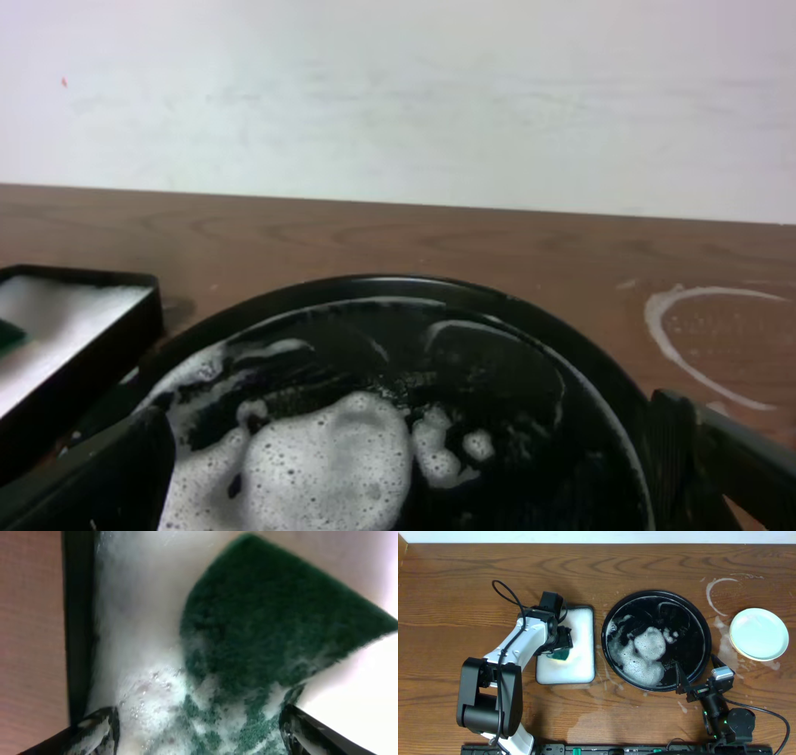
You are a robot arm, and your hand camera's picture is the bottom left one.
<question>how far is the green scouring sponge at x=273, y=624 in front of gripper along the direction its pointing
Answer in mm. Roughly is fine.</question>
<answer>Approximately 10 millimeters</answer>
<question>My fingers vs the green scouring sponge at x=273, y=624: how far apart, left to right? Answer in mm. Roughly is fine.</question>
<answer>Right 32 millimeters</answer>
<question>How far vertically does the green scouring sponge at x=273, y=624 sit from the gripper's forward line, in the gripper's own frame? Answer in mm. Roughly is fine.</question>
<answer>Up 42 millimeters</answer>
